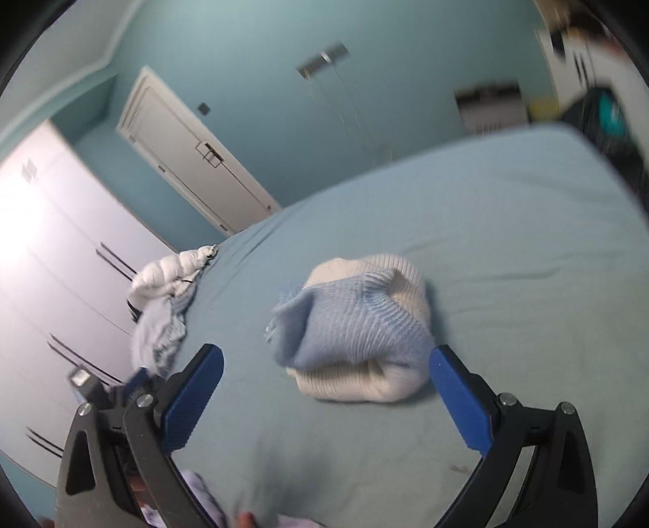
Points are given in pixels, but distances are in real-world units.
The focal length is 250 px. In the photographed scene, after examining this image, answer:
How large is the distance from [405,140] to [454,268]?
4.157 feet

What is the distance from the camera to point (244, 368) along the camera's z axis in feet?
1.705

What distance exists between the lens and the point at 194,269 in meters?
1.123

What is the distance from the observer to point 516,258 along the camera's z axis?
311 mm

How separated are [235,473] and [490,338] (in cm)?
49.4

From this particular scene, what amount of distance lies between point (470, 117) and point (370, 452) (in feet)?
4.868

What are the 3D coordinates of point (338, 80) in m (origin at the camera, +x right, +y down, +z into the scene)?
(0.077, -1.080, 1.191)

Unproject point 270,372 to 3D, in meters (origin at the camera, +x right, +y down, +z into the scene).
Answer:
(-0.111, 0.217, 0.468)

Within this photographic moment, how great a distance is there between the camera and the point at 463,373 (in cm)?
8.1

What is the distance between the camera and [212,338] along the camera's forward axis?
0.687 meters

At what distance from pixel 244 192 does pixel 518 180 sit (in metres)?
2.116

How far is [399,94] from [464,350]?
1.400m

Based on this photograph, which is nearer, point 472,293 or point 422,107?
point 472,293

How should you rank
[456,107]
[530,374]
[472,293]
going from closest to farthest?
[530,374] < [472,293] < [456,107]

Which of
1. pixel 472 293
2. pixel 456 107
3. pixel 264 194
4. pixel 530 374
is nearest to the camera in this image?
pixel 530 374

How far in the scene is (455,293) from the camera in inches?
13.62

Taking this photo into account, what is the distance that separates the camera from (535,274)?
0.922ft

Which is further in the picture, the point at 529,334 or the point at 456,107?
the point at 456,107

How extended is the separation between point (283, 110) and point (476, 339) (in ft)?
5.518

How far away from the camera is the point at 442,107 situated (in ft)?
3.607

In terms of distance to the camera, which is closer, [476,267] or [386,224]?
[476,267]

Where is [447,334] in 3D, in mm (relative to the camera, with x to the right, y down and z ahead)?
(174, 97, 314)

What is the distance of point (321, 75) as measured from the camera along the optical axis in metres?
1.184
